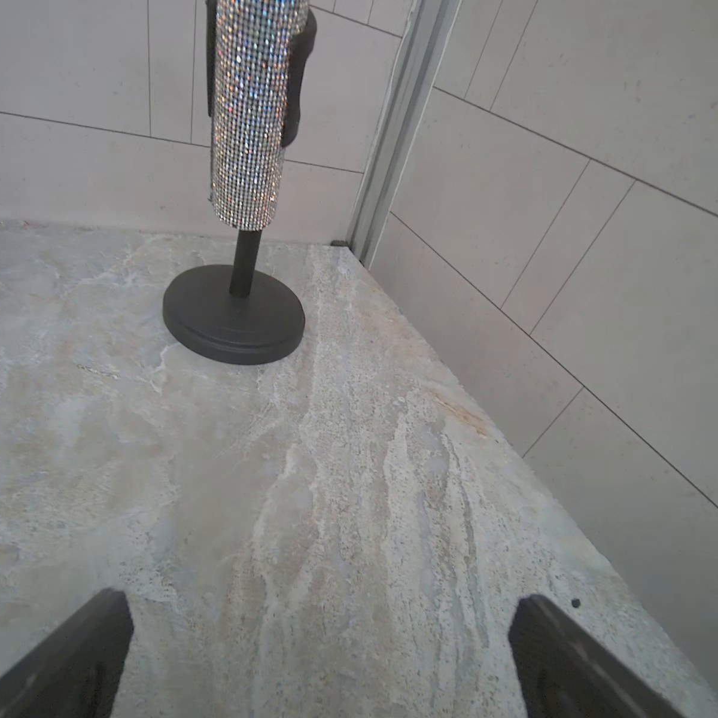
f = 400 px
From where the fingers are now, what move reaches the rhinestone-covered microphone at column 249, row 112? Give all three directions.
Answer: 4.0 centimeters to the left, then 10.8 centimeters up, then 18.3 centimeters forward
